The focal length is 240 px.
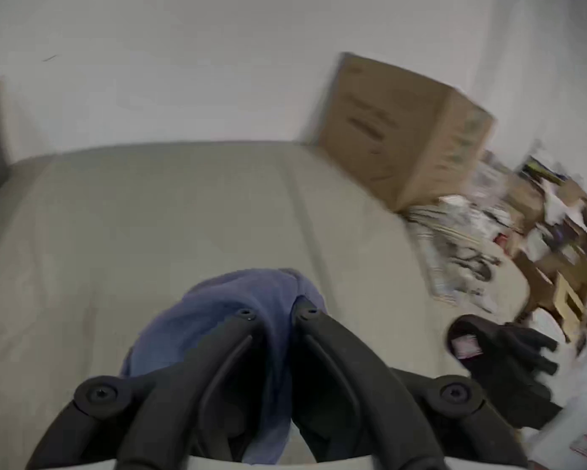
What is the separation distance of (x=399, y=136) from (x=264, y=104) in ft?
1.91

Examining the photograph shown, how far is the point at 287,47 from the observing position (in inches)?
30.62

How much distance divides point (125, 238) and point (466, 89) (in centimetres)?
225.6

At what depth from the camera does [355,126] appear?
3.081 ft

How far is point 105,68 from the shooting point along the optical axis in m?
0.52

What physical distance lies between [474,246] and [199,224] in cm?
86.4

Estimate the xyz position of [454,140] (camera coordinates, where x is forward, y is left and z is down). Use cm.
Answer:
(71.3, -60.3, -32.4)

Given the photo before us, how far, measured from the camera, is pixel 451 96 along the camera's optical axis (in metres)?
0.56

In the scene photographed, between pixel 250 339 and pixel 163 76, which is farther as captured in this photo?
pixel 163 76

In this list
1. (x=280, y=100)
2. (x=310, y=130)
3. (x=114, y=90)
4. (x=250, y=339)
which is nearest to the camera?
(x=250, y=339)

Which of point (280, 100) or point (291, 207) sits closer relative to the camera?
point (291, 207)

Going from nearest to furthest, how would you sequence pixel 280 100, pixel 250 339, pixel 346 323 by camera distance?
pixel 250 339
pixel 346 323
pixel 280 100

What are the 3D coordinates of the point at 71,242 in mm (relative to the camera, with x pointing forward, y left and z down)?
(399, 515, 40)

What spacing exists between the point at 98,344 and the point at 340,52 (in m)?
1.31

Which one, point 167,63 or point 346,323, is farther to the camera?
point 167,63

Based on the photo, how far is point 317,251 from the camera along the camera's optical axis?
604 mm

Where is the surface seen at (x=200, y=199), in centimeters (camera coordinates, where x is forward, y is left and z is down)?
(63.7, 26.2, -9.7)

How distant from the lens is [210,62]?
69.9 cm

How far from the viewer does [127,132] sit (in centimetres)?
72.7

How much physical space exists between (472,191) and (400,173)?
52.5cm

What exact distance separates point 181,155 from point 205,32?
47.9cm

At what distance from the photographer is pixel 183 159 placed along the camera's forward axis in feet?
2.52

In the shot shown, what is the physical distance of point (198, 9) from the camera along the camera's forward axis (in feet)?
1.73
